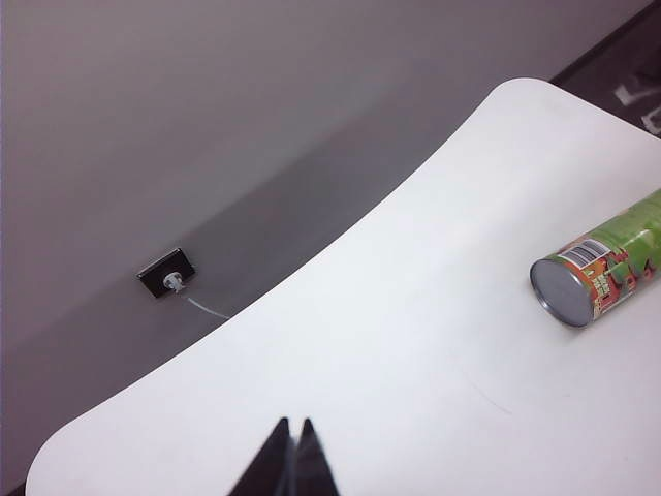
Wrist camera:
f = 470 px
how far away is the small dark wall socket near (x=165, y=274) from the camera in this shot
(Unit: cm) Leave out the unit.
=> 86
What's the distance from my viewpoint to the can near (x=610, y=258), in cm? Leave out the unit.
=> 39
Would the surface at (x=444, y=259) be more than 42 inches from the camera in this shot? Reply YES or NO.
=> NO
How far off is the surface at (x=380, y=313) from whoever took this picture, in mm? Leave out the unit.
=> 458
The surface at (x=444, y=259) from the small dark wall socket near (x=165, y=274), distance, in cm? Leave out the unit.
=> 57
